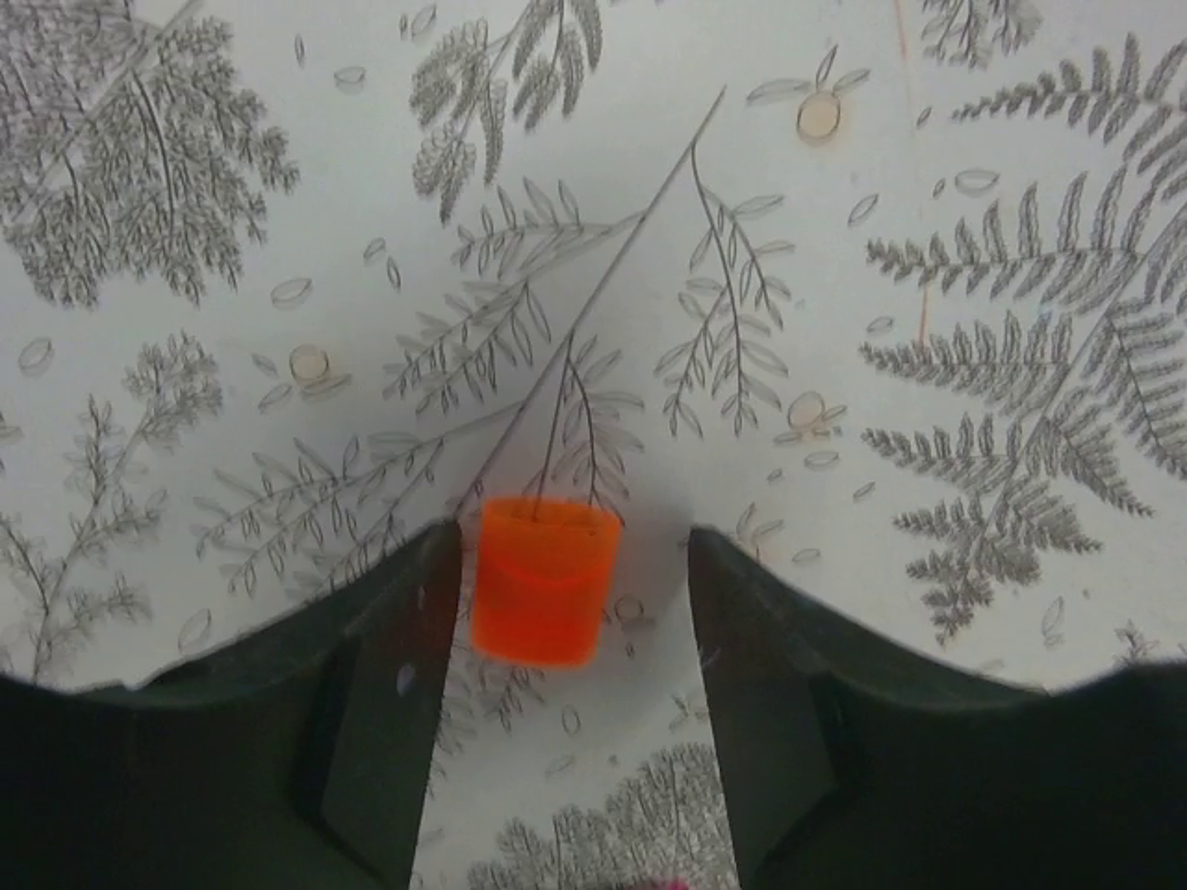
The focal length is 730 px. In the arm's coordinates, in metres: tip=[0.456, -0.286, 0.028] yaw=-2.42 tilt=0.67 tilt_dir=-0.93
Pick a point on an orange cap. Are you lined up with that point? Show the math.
Orange cap: pixel (546, 551)
Where the gripper would land if it went straight down: (572, 539)
Offset right in the image ~ -0.006 m
Offset up in the image ~ 0.001 m
Image right, in the arm's axes = (cos(yaw), sin(yaw)) = (cos(-2.42), sin(-2.42)) = (-0.751, -0.661)
Image up, in the arm's axes = (-sin(yaw), cos(yaw)) = (0.661, -0.751)
Move = offset right * image right + offset up * image up = -0.006 * (-0.751, -0.661) + 0.001 * (0.661, -0.751) = (0.005, 0.003) m
Target = tip + move = (0.456, -0.286) + (0.005, 0.003) = (0.461, -0.283) m
Length of the move = sqrt(0.005**2 + 0.003**2) = 0.006 m
Lined up (within 0.02 m)? 0.006 < 0.02, so yes
